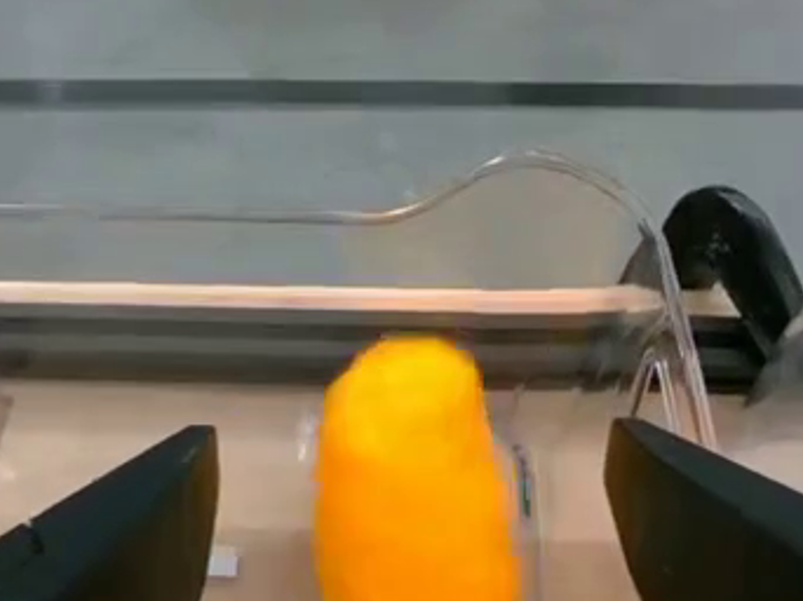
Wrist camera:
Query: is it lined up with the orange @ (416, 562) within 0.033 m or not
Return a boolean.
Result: False
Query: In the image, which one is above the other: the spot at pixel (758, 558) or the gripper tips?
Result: The gripper tips.
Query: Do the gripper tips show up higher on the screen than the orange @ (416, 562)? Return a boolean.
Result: True.
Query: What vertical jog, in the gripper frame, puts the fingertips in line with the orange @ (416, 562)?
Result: 61 mm down.
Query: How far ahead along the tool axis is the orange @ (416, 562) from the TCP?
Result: Roughly 57 mm.
